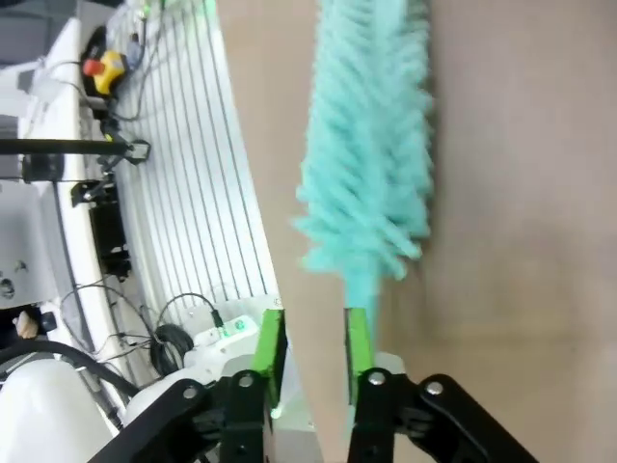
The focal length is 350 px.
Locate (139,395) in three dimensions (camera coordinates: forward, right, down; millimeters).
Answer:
(358, -206, 191)

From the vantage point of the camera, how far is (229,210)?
1.837 ft

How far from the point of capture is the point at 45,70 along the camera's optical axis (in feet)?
2.371

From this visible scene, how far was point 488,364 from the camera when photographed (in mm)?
248

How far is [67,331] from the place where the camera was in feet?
2.617

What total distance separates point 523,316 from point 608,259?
0.272 ft

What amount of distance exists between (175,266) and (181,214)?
10.7 cm

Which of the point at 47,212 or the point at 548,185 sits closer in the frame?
the point at 548,185

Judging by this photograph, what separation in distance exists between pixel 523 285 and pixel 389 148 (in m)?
0.146

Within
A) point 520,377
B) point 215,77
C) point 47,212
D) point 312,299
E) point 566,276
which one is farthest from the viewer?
point 47,212

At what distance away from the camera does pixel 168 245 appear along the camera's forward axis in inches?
25.89

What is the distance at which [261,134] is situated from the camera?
1.108 feet

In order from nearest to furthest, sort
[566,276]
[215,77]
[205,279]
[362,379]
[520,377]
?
1. [362,379]
2. [566,276]
3. [520,377]
4. [215,77]
5. [205,279]

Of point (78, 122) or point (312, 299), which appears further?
point (78, 122)

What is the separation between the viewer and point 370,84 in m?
0.228

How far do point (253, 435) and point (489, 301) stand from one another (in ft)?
0.756

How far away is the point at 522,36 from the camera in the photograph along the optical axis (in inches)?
7.95

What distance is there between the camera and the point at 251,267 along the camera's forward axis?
21.62 inches

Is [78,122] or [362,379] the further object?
[78,122]

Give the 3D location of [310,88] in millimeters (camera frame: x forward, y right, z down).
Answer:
(303, 2, -140)

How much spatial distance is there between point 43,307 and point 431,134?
115.8 cm

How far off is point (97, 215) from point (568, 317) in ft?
2.749

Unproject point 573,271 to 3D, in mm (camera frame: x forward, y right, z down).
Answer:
(207, 198, 25)
